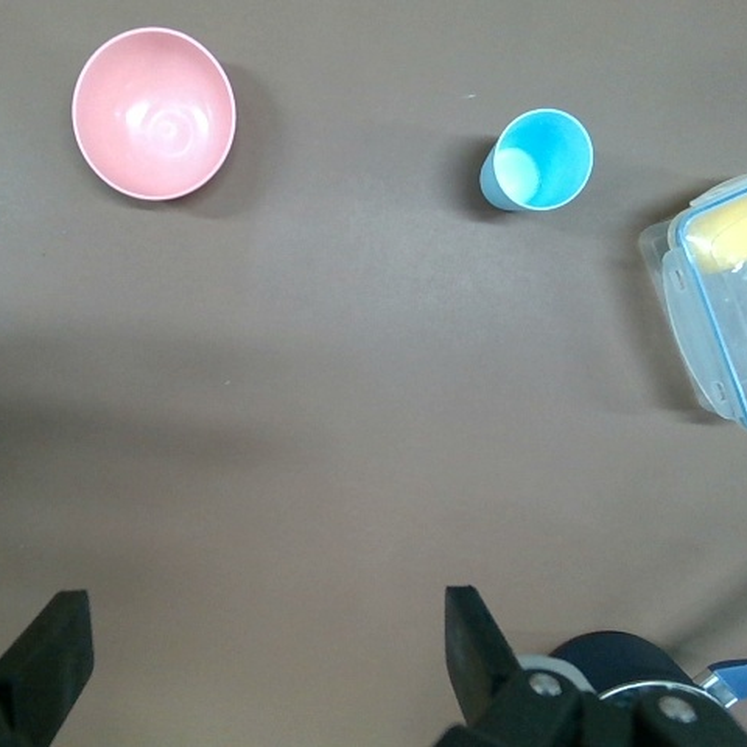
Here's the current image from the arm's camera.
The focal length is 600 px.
Q: Measuring sideways from the blue cup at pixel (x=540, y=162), which edge of the frame, right or left, could a ruler reach in the shortest distance?
A: right
Q: Which vertical edge of the frame is the closest one to the blue cup, right or left?
A: right
Q: If you had to point to where the pink bowl at pixel (x=153, y=105) isn't, would you point right or left of centre?
A: right
